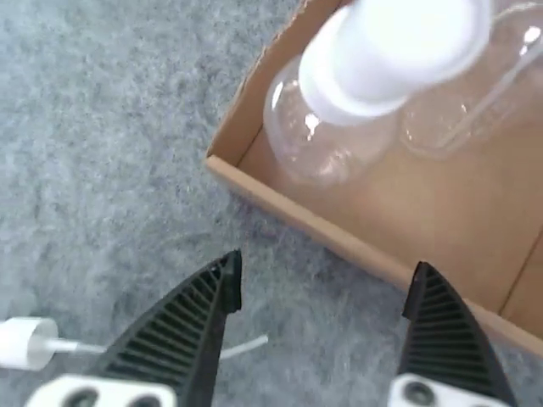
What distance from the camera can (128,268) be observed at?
0.195 meters

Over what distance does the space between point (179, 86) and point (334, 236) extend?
13.0 cm

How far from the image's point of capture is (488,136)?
210 millimetres

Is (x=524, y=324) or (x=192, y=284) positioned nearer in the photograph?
(x=192, y=284)

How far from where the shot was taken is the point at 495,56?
0.211 metres

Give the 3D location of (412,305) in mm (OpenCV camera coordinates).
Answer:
(37, 28, 107)

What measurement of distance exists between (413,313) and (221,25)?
195mm

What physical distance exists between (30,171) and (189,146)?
8.6cm

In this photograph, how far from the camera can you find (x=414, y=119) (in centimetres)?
21.3

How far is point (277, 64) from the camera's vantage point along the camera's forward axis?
0.174 m

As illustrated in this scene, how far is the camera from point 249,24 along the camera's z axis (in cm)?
22.6

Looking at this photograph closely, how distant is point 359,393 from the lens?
0.615ft

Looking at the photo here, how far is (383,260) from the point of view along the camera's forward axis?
0.149 metres

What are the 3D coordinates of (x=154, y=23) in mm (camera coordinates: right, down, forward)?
(-73, -106, 226)

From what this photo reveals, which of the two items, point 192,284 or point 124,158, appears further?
point 124,158

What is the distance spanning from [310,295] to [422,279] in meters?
0.088

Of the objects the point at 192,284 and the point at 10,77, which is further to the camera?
the point at 10,77
